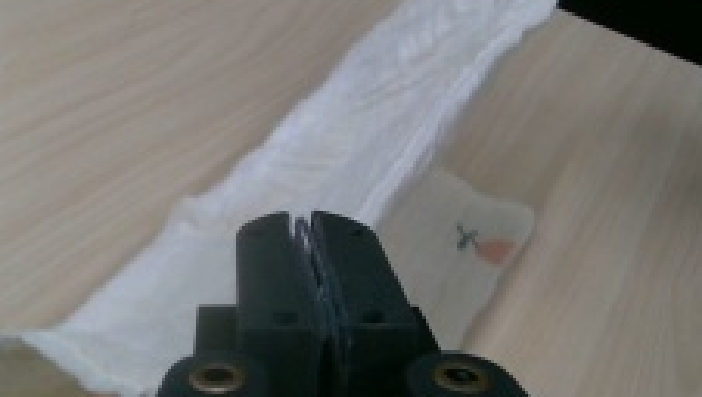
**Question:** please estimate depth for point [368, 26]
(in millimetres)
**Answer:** 480mm

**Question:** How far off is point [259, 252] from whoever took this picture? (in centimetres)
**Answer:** 9.9cm

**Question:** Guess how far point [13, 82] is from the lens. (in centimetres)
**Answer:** 33.4cm

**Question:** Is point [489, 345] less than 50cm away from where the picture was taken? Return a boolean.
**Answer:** true

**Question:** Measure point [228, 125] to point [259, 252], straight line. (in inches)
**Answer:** 10.3in

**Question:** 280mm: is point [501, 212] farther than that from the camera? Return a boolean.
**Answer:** true

